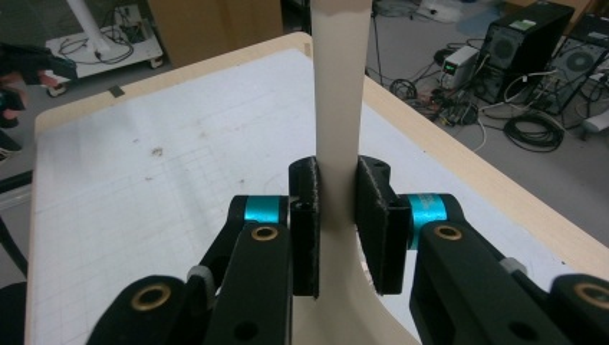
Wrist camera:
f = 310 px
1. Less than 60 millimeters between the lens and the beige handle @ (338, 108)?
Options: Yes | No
No
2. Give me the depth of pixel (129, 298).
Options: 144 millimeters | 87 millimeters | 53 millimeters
53 millimeters
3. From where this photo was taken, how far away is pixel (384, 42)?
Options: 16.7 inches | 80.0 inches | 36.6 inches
80.0 inches
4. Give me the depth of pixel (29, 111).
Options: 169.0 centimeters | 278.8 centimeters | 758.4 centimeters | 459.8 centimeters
169.0 centimeters
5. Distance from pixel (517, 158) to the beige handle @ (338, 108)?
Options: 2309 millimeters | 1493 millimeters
1493 millimeters
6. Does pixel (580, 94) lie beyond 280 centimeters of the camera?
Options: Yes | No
No
